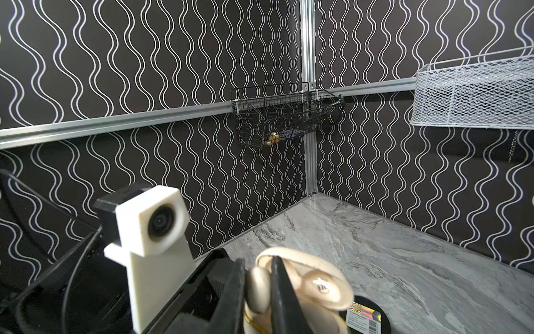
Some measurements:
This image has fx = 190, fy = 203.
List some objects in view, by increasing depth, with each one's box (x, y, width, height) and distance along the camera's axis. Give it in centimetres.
1. small gold object: [265, 132, 15, 14], 53.8 cm
2. black wire basket: [232, 83, 112, 65], 67.2 cm

